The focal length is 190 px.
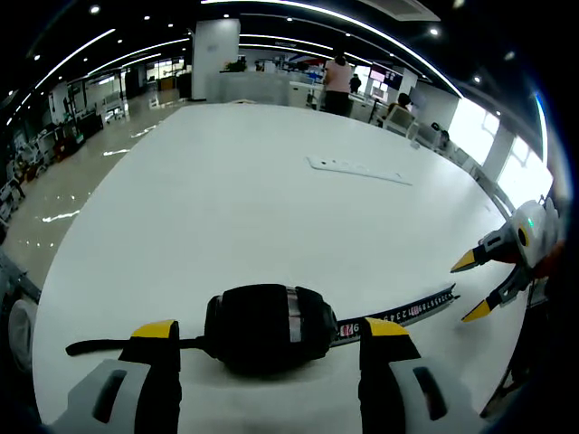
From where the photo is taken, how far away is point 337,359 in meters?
0.143

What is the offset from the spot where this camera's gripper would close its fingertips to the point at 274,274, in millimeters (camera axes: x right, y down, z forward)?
(-8, -11, 83)

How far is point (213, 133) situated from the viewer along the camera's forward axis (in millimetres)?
439

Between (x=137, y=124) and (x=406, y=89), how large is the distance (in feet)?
18.039

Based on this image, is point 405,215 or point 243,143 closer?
point 405,215

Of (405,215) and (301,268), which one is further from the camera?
(405,215)

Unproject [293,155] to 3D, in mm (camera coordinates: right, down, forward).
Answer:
(32, -159, 393)

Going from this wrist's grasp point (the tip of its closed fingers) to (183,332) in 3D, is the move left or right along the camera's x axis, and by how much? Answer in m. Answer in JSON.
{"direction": "left", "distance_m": 0.091}

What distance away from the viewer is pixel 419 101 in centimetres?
264.8

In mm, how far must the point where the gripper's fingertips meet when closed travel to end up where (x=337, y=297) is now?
95

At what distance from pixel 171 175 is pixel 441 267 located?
49.8 centimetres

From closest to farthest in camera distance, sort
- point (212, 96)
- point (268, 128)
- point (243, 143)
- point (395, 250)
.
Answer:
point (395, 250), point (243, 143), point (268, 128), point (212, 96)

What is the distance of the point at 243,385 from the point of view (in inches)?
4.71

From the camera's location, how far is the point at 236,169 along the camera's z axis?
0.324 meters

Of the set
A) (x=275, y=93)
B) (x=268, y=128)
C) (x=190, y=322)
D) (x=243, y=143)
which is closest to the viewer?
(x=190, y=322)

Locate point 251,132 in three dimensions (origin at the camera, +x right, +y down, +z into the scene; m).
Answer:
(-0.071, -0.256, 0.461)

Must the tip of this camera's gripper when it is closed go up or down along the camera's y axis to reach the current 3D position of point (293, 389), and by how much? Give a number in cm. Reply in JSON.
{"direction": "down", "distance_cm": 7.8}

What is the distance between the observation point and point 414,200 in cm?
36.2

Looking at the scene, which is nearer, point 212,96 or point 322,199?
point 322,199

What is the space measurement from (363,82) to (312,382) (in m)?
4.759

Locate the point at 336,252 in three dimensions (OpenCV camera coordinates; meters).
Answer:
(0.072, 0.029, 0.229)

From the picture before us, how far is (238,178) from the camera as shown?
306mm

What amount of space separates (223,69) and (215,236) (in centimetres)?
559.4

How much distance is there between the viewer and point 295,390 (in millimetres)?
121

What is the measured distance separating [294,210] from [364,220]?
0.112m

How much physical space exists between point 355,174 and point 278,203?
0.693 feet

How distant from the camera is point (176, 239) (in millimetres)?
210
